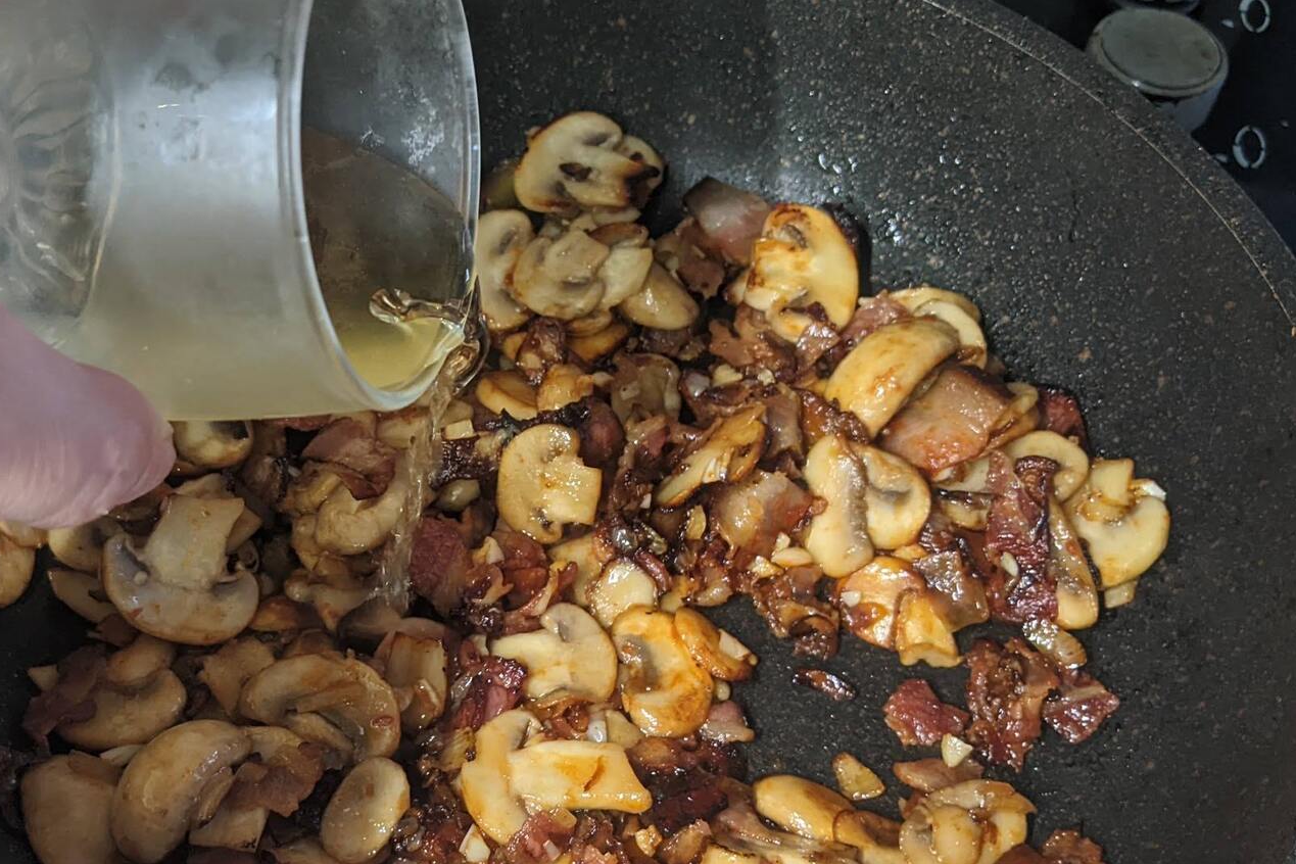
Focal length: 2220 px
Question: Tell me the distance from the viewpoint to the clear plastic cup. Give it in mm. Digits only.
Answer: 329

Question: Camera-to-spot at pixel (x=889, y=783) range, in mm? Digits only.
Answer: 470

Question: Depth estimate for the browned mushroom slice at (x=184, y=573), please. Give it in mm. Digits only.
Answer: 461

Question: Find the depth of the spot at pixel (x=1124, y=809). Give it in mm. Digits only.
Answer: 450

Question: What's the z-distance of the spot at pixel (x=745, y=744) from the camera, in mm? Digits only.
Answer: 475

Question: What's the camera's distance to the spot at pixel (x=932, y=75), in mm? Digits only.
Answer: 497

